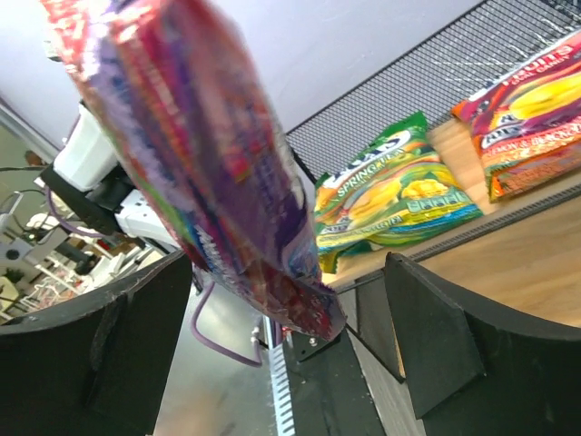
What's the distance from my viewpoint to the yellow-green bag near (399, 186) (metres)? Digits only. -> 0.273
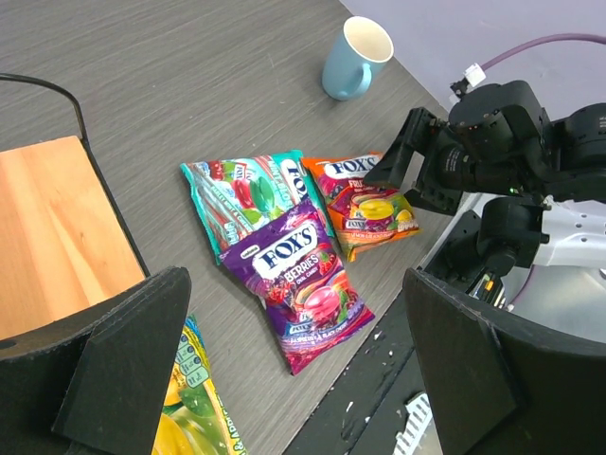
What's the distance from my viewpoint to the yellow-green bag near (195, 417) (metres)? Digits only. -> 0.197
